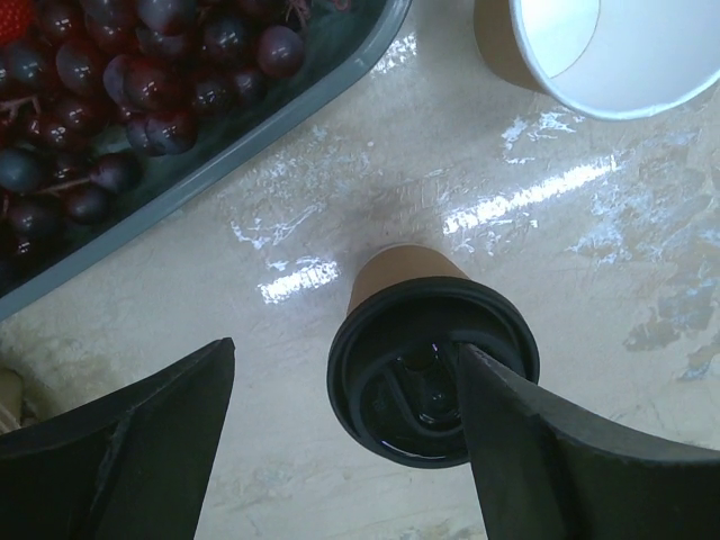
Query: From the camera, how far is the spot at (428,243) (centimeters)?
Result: Estimated at 26 centimeters.
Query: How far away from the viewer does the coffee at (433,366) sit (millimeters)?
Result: The coffee at (433,366) sits about 168 millimeters away.
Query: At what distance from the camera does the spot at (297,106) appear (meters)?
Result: I'd estimate 0.17 meters.
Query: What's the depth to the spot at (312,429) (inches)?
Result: I'd say 12 inches.
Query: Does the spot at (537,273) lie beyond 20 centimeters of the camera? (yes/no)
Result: yes
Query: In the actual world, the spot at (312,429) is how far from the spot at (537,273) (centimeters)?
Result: Looks like 18 centimeters.
